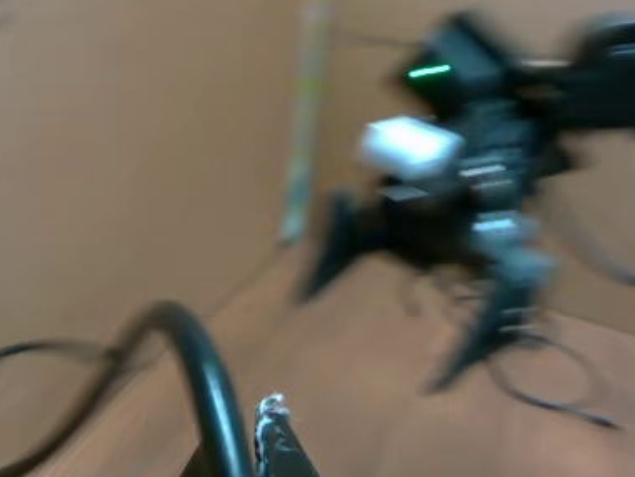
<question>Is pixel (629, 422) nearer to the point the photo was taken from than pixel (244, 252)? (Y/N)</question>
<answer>Y</answer>
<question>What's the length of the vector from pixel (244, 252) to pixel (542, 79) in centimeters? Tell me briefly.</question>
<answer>It's about 74.9 cm.</answer>
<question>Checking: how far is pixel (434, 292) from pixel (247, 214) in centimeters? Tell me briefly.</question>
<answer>I'd say 40.1 cm.</answer>
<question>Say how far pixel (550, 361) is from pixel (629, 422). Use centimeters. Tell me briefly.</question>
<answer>Just about 14.5 cm.</answer>
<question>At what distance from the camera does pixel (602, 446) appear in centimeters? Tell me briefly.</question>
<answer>About 78.8 cm.</answer>
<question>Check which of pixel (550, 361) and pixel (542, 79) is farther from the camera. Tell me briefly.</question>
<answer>Pixel (550, 361) is deeper.</answer>
